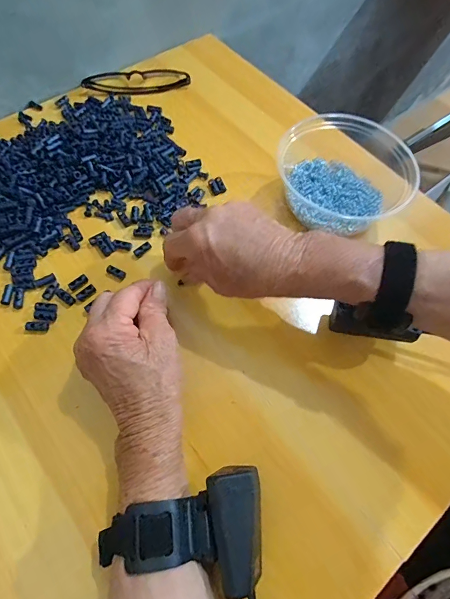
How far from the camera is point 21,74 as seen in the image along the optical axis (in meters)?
0.435

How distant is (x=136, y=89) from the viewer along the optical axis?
0.474 metres

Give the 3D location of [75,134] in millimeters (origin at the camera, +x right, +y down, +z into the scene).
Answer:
(-172, -190, 421)

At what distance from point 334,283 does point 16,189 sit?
33.3 centimetres

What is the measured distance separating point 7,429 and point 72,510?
83mm

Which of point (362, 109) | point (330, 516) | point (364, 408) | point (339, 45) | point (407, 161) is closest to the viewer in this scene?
point (330, 516)

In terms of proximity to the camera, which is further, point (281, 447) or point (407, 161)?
point (407, 161)

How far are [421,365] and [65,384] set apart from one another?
1.026ft

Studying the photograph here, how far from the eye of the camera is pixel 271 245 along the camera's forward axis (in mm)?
268

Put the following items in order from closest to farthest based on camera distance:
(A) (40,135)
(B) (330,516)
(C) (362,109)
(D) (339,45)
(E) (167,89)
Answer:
(B) (330,516)
(A) (40,135)
(E) (167,89)
(D) (339,45)
(C) (362,109)

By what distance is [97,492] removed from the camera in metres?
0.273

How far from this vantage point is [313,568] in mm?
258

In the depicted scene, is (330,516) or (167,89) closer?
(330,516)

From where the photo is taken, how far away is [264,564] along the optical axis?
257 millimetres

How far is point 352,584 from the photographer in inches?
10.00

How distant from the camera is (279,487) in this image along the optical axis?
28.1 centimetres

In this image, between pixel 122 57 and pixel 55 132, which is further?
pixel 122 57

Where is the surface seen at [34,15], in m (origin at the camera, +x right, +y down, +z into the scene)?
(-0.215, -0.321, 0.412)

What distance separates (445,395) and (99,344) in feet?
0.958

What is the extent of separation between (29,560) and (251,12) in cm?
73.5

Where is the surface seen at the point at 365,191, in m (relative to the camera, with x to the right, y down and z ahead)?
(0.151, -0.116, 0.391)

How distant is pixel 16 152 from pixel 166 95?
19.7 cm

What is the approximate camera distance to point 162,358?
0.863 feet
